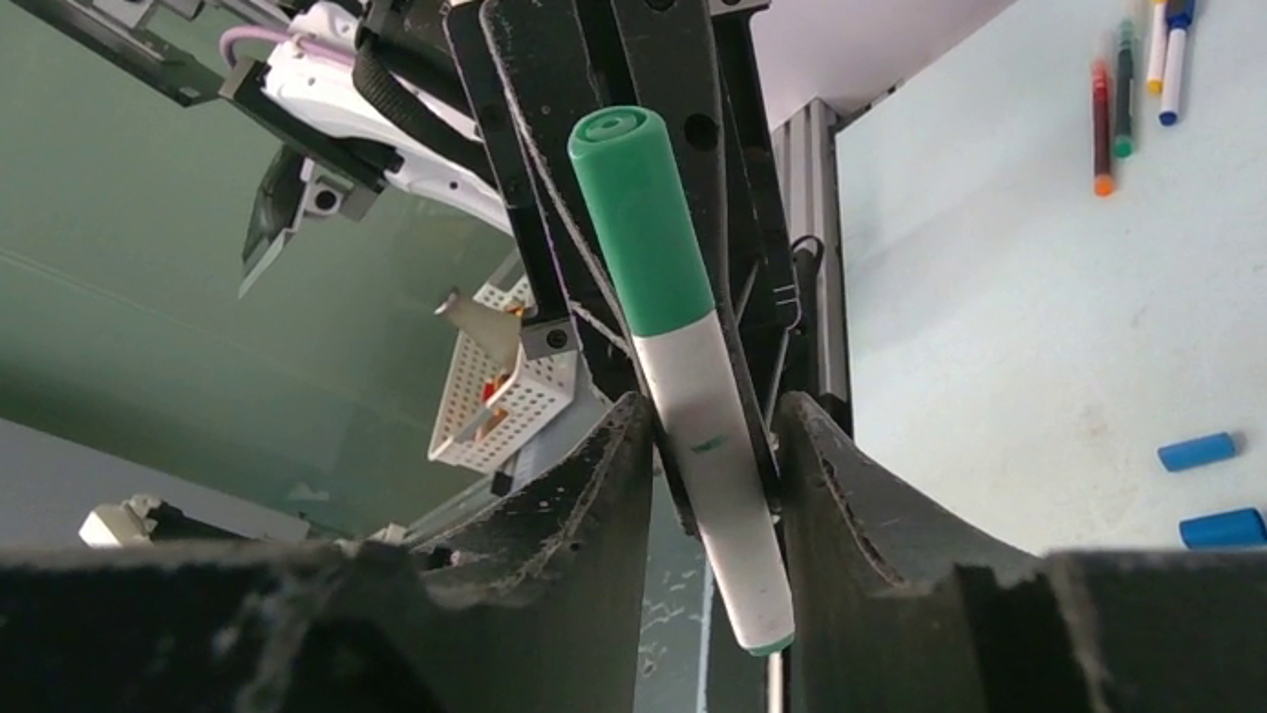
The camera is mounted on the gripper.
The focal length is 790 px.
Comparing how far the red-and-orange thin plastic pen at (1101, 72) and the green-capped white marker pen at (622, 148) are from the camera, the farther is the red-and-orange thin plastic pen.
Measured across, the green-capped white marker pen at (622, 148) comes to 12 millimetres.
